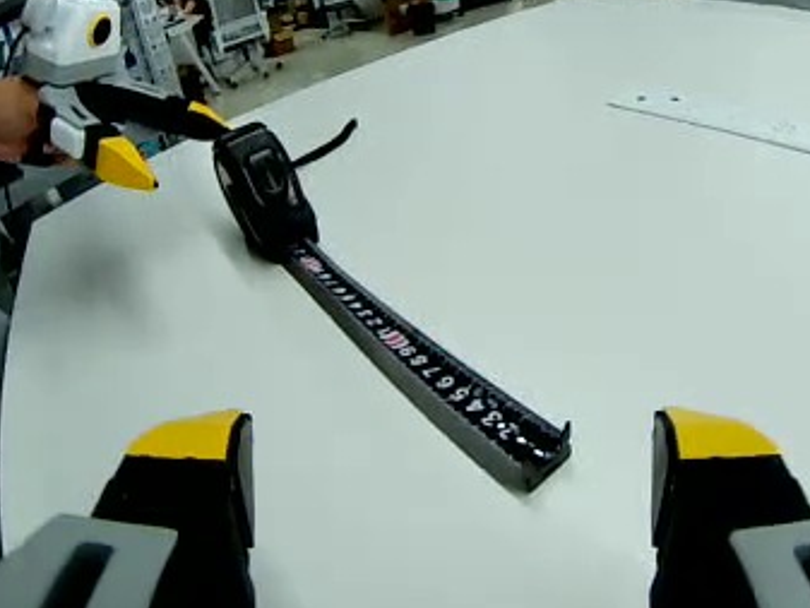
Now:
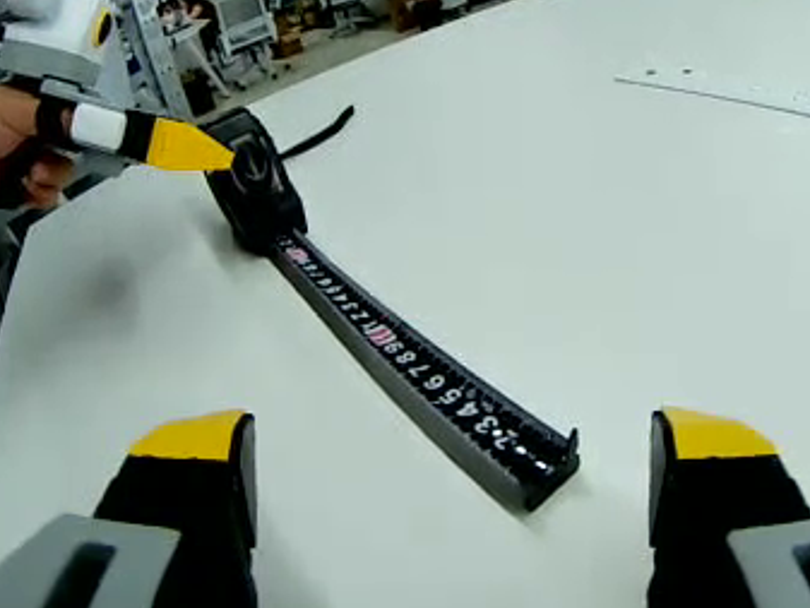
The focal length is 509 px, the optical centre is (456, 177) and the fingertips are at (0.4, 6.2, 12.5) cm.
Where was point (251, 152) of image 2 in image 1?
[269, 167]
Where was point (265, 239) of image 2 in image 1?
[280, 248]
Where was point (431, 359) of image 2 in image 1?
[441, 362]
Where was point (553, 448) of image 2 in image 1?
[549, 438]
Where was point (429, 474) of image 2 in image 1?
[437, 464]
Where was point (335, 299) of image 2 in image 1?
[350, 306]
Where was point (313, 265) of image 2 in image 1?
[327, 274]
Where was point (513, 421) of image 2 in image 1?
[514, 416]
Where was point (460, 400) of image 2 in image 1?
[468, 397]
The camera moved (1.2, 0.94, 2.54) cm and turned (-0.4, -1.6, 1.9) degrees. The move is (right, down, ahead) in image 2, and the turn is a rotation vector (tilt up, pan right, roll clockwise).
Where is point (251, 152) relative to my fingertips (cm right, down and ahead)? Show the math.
Same point in image 1: (269, 167)
Lens distortion: small
With the camera's turn undone = (269, 167) rotated by (0.4, 1.6, -1.9) degrees = (285, 169)
Disparity in x = 285 - 251 = 34 px
Pixels from centre = 285 - 456 = -171 px
Depth = (focal length · move right - pixels from centre · move ahead) / disparity = (509 · 1.2 - (-171) · 2.54) / 34 = (610.8 - (-434.34)) / 34 = 1045.14 / 34 = 30.7 cm
Right of the camera ≈ -13.1 cm
Down from the camera ≈ -1.6 cm
From the fingertips = (right, down, depth) - fingertips = (-13.1, -1.6, 30.7) - (0.4, 6.2, 12.5) = (-13.5, -7.8, 18.2) cm
Would the fingertips close on that exact spot? no
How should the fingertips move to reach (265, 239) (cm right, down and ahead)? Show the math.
Same point in image 1: (280, 248)
Lens distortion: small
With the camera's turn undone = (280, 248) rotated by (0.4, 1.6, -1.9) degrees = (298, 249)
Disparity in x = 298 - 265 = 33 px
Pixels from centre = 298 - 456 = -158 px
Depth = (focal length · move right - pixels from centre · move ahead) / disparity = (509 · 1.2 - (-158) · 2.54) / 33 = (610.8 - (-401.32)) / 33 = 1012.12 / 33 = 30.7 cm
Right of the camera ≈ -12.2 cm
Down from the camera ≈ 3.9 cm
From the fingertips = (right, down, depth) - fingertips = (-12.2, 3.9, 30.7) - (0.4, 6.2, 12.5) = (-12.6, -2.3, 18.2) cm
Would the fingertips close on that exact spot? no
